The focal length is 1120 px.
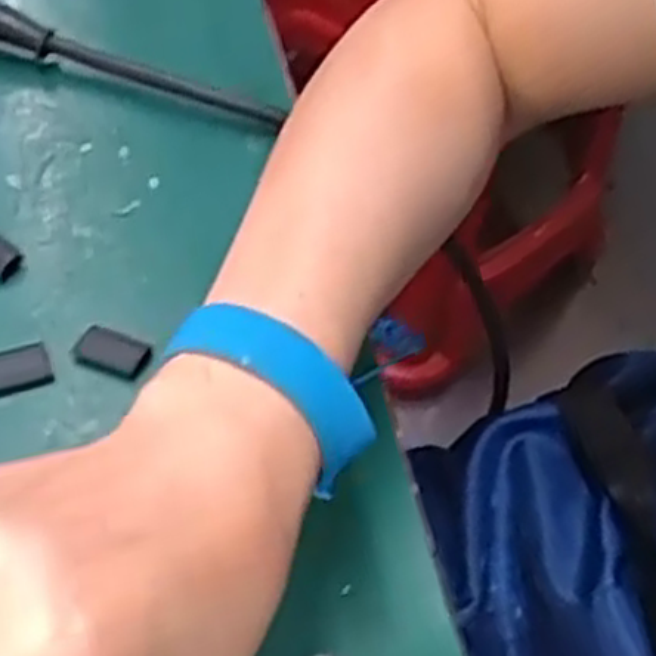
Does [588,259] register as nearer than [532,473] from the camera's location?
No

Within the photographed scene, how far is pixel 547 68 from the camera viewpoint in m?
0.395

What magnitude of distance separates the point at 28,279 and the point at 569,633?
0.793ft

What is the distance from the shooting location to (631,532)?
44.5cm

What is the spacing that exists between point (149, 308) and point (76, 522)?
0.179 metres

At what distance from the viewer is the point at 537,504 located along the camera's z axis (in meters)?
0.498

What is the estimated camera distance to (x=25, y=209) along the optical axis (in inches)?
17.04

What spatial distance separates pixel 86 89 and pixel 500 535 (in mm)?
264

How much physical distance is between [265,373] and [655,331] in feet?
4.052

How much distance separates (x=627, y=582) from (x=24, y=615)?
0.907 ft

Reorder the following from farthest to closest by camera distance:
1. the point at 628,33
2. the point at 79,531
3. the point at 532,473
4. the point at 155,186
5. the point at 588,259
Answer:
the point at 588,259 > the point at 532,473 > the point at 155,186 > the point at 628,33 > the point at 79,531

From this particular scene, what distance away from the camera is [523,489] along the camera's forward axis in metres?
0.503

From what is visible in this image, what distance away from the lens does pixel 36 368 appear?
390mm

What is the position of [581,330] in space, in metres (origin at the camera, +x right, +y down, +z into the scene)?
(0.319, 0.002, 1.441)

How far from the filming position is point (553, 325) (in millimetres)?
1432

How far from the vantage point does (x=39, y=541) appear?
0.743 feet

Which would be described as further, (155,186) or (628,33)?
(155,186)

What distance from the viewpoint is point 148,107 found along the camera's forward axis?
1.537 feet

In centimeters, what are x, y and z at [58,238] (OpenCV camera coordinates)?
(-10.5, -3.5, 42.7)

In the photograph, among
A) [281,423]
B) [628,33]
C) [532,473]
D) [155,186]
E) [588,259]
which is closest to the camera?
[281,423]

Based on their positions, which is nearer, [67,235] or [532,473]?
[67,235]

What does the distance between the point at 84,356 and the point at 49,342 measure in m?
0.014

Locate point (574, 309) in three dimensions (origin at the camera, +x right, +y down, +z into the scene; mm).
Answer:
(309, -24, 1437)
